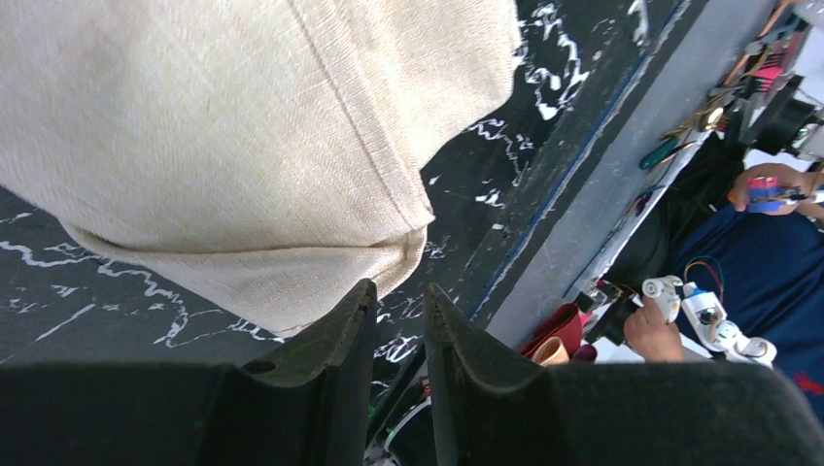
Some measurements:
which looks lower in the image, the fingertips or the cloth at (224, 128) the fingertips
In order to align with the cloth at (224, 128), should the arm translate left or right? left
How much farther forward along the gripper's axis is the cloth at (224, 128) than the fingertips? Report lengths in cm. about 1.7 cm
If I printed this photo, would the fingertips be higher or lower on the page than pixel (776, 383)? higher
